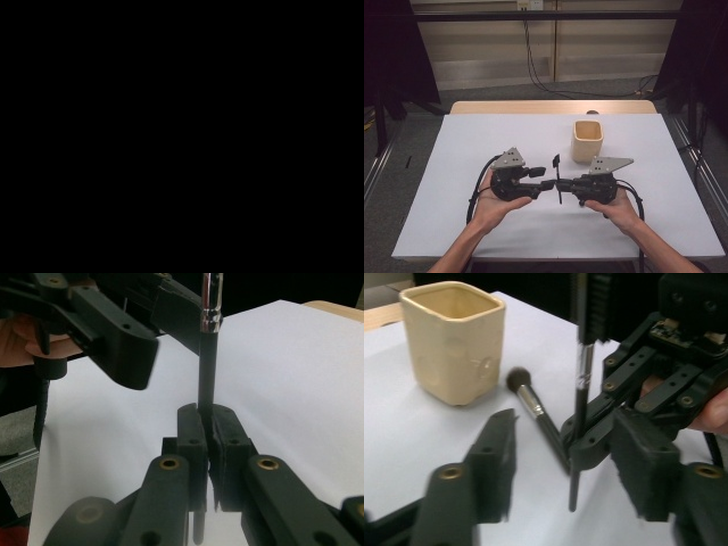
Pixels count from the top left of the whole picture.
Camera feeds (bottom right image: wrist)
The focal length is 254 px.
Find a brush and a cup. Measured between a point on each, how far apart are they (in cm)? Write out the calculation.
Brush: at (580, 390), depth ≈ 11.3 cm
Cup: at (454, 340), depth ≈ 22.9 cm
Difference across the image ≈ 11.1 cm
Depth difference = 22.9 - 11.3 = 11.6 cm
Straight-line distance = √(difference across the image² + depth difference²) = √(11.1² + 11.6²) = 16.1 cm
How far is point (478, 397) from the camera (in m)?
0.306
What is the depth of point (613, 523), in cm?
22.8
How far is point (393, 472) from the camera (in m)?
0.222
